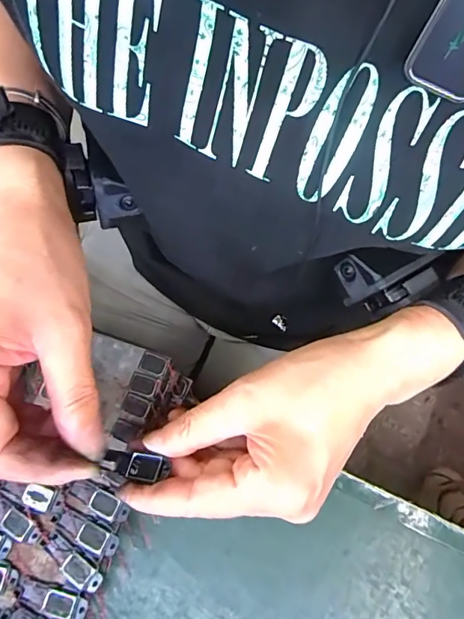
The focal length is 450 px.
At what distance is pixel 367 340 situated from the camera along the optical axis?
22.3 cm

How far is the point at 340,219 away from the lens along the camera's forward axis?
20.9 cm

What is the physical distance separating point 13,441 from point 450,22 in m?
0.218

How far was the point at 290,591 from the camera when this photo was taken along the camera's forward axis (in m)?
0.264

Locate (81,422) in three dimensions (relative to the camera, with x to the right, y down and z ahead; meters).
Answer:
(-0.069, 0.052, 0.206)

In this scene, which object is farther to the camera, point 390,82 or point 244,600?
point 244,600

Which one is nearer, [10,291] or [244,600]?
[10,291]

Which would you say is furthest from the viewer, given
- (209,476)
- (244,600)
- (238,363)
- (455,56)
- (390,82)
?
(238,363)

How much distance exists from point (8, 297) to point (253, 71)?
0.452 ft

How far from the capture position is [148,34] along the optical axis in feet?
0.583

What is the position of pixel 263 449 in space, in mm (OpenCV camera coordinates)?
(14, 62, 201)

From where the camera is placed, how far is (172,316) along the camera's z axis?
43.6 cm

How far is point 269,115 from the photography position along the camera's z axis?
0.190 metres

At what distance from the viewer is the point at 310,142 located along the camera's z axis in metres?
0.191

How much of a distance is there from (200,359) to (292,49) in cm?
35.4

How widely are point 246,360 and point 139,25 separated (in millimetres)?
318

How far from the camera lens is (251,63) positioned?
0.176 meters

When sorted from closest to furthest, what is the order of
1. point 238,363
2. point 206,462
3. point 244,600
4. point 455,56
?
point 455,56 → point 206,462 → point 244,600 → point 238,363

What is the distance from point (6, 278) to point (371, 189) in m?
0.162

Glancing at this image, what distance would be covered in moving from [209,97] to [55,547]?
24.9cm

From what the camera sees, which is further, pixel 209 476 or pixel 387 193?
pixel 209 476

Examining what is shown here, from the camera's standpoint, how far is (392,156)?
18.0 centimetres

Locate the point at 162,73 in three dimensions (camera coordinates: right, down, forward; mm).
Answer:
(-29, -98, 188)
